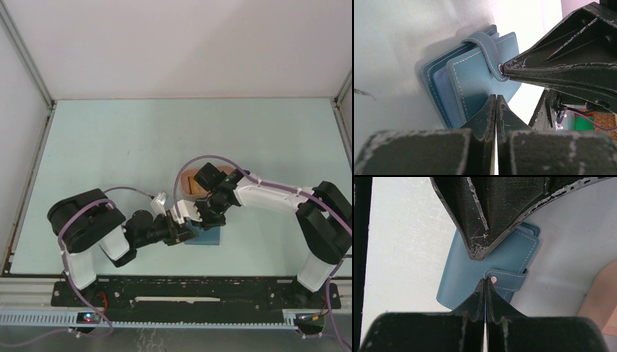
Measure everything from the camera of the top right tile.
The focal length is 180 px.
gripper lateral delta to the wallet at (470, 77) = 0.018 meters left
